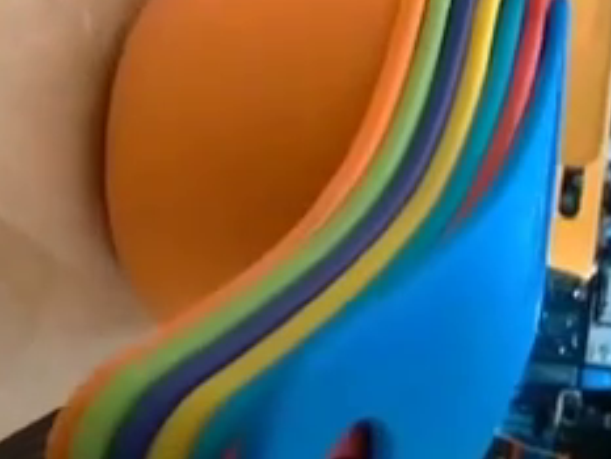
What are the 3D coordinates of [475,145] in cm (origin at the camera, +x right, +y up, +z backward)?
(2.2, 1.1, -11.1)

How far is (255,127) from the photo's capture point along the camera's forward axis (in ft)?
0.413

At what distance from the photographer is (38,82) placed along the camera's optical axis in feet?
0.393

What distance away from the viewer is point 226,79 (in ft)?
0.423

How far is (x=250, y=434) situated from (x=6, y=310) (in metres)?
0.054

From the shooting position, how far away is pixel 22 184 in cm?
11.8

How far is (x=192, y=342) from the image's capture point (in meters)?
0.083

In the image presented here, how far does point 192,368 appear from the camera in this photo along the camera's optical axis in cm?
8.0

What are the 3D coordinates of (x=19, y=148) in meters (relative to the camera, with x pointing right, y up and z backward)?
(-0.039, 0.011, -0.117)

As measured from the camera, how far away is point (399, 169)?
4.15 inches

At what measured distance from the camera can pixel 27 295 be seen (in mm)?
120

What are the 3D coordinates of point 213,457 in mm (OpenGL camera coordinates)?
(-8, -20, -75)

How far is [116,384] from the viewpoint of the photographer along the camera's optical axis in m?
0.079
